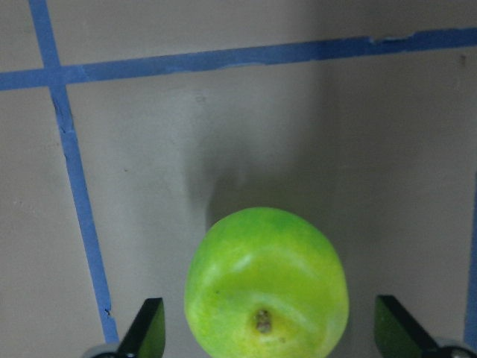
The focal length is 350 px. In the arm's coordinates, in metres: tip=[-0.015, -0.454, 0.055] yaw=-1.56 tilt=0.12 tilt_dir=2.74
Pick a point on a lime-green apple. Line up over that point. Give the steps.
Lime-green apple: pixel (267, 287)
Spot straight below the gripper: (267, 304)
Error right in the image ≈ -0.001 m
Error up in the image ≈ 0.011 m
Image right, in the arm's axes = (cos(yaw), sin(yaw)) = (cos(-1.56), sin(-1.56)) = (0.011, -1.000)
Image up, in the arm's axes = (-sin(yaw), cos(yaw)) = (1.000, 0.011)
Move = error right × image right + error up × image up = -0.001 × (0.011, -1.000) + 0.011 × (1.000, 0.011) = (0.011, 0.001) m
Goal = tip + move = (-0.015, -0.454) + (0.011, 0.001) = (-0.004, -0.453) m
Length of the move = √(0.011² + 0.001²) = 0.011 m
Lined up to begin with (within 0.02 m)? 0.011 < 0.02, so yes
